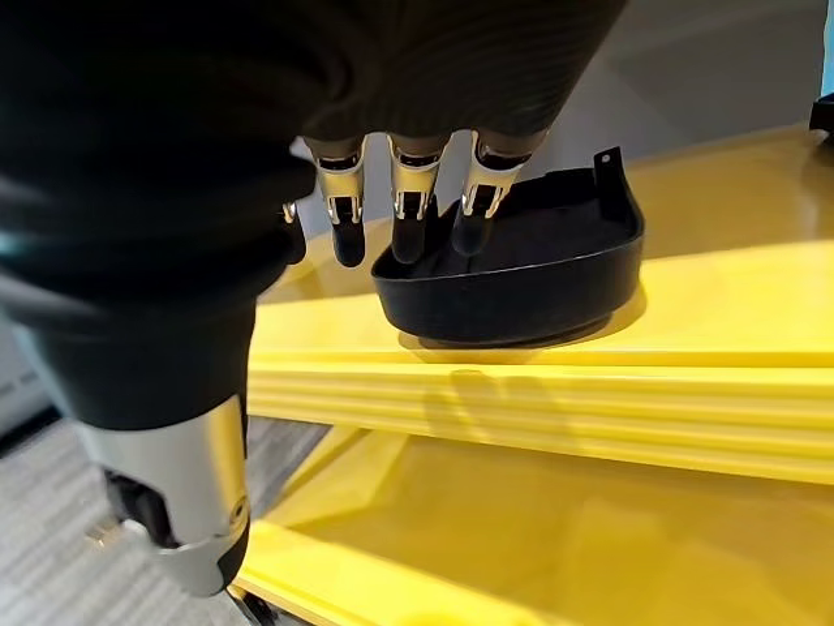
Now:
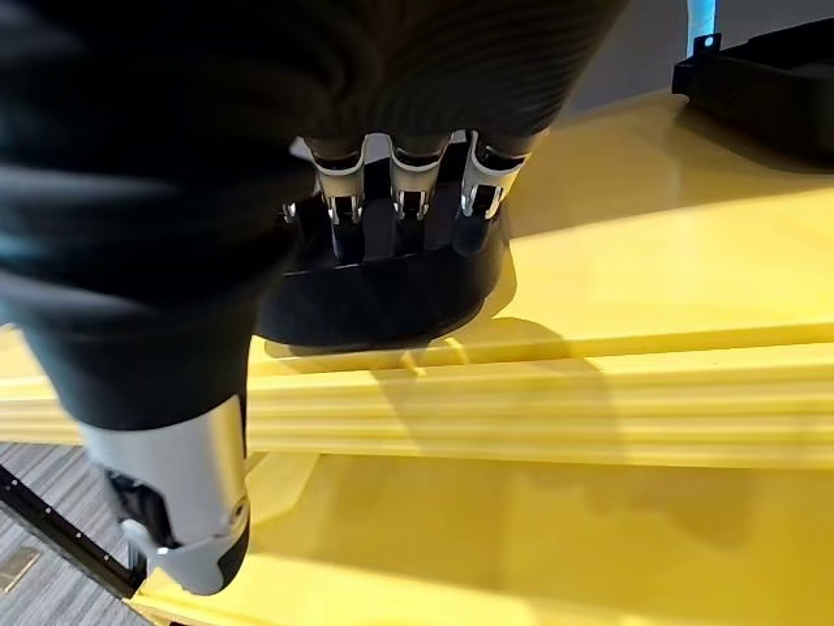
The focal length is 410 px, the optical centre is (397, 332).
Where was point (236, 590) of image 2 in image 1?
[305, 571]
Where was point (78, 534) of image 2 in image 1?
hidden
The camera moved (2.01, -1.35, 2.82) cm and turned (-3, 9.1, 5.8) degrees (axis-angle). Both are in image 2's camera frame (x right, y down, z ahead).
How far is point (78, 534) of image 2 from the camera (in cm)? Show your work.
In image 1: hidden, so can't triangulate
Depth ~ 49.4 cm
